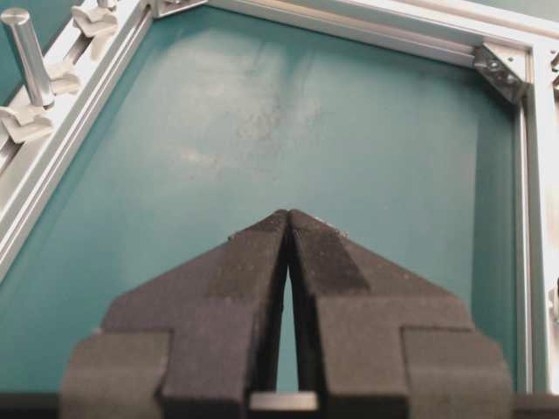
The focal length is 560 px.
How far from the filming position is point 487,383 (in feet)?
0.226

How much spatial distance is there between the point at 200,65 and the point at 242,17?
2.22 inches

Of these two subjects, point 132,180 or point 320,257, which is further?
point 132,180

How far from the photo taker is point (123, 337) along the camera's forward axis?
0.075 m

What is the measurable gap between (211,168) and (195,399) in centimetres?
24.3

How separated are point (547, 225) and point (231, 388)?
0.248 meters

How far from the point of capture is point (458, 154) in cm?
32.9

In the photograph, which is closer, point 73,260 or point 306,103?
point 73,260

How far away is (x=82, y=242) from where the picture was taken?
271mm

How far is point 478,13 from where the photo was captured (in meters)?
0.369

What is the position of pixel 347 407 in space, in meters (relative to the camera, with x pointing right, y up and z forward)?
(0.010, -0.025, 0.069)

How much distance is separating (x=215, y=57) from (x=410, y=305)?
30.1 centimetres

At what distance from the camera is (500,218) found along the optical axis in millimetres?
304

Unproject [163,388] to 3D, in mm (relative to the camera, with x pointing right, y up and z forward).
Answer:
(-13, -22, 68)

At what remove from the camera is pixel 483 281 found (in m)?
0.280

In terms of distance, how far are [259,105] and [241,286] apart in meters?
0.255

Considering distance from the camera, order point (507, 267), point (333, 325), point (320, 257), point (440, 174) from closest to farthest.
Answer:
1. point (333, 325)
2. point (320, 257)
3. point (507, 267)
4. point (440, 174)

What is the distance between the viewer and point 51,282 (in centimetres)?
25.7

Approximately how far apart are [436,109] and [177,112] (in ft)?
0.526

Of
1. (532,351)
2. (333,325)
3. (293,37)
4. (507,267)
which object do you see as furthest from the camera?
(293,37)

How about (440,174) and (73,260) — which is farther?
(440,174)

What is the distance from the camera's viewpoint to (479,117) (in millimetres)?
348

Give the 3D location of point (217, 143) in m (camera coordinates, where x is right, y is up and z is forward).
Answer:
(-0.030, 0.035, 0.315)
